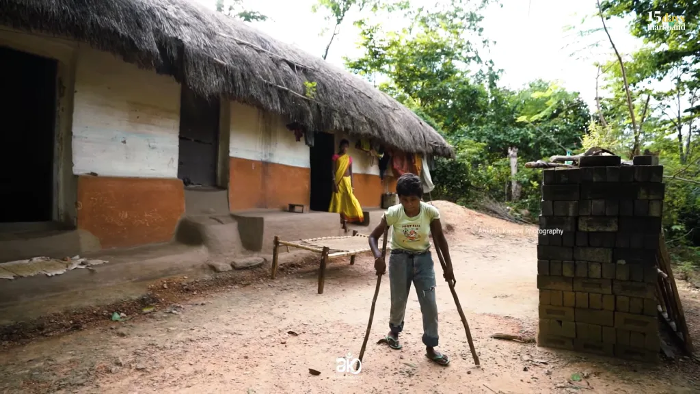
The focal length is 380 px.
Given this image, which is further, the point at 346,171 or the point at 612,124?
the point at 612,124

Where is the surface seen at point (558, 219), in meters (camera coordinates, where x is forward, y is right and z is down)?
(3.01, 1.67, 0.18)

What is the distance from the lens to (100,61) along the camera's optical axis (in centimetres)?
437

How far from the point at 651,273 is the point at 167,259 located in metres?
4.71

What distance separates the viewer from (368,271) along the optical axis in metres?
5.93

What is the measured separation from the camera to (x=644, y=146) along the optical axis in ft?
26.7

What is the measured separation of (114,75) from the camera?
4523 millimetres

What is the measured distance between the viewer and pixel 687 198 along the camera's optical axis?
7.42m

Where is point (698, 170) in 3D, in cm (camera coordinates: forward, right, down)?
(682, 632, -48)

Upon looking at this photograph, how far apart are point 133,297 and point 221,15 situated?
4.93 metres

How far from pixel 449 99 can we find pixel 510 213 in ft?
20.1

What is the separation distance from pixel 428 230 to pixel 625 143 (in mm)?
7927

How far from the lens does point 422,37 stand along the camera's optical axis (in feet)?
53.9

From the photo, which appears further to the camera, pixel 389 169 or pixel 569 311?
pixel 389 169

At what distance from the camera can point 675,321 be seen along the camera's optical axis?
3.14 meters

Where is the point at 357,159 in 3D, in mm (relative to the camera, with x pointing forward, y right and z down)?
(8852, 185, -894)

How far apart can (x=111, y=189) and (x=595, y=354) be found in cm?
507

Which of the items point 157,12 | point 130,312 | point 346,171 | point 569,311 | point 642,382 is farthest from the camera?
point 346,171

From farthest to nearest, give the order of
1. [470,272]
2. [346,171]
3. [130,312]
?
[346,171]
[470,272]
[130,312]

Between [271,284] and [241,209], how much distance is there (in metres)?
1.65

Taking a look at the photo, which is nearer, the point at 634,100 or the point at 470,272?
the point at 470,272

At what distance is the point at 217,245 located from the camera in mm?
5160

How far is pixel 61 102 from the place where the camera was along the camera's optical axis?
422cm
